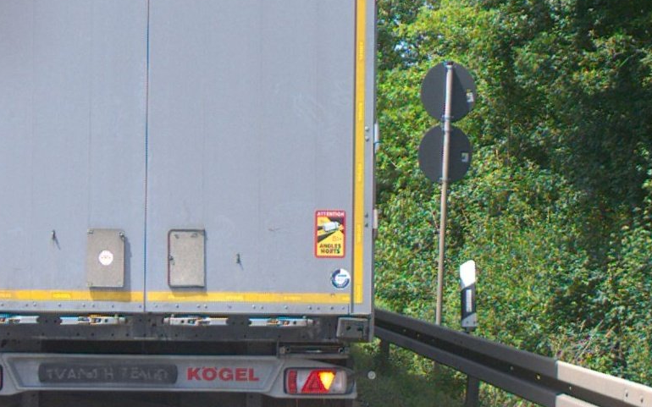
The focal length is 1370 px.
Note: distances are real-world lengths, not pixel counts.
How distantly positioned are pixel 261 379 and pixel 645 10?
318 inches

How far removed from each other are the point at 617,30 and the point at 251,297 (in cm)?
784

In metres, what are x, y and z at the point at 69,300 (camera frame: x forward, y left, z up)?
(7.39, 1.41, -0.51)

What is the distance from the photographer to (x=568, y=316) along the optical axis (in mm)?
15926

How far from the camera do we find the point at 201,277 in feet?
25.2

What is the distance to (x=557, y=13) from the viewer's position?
14762 mm

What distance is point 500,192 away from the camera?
65.2 feet

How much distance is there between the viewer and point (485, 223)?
1845cm

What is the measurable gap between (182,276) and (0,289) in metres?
1.02

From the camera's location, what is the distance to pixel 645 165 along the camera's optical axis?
14.7 metres

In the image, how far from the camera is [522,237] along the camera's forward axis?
1806 centimetres

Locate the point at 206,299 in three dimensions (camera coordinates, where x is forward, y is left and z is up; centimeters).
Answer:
(738, 65, -50)

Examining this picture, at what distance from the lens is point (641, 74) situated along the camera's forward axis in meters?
14.8

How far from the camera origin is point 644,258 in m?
14.4

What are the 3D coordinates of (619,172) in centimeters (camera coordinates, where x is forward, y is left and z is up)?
(1528, -319, 32)
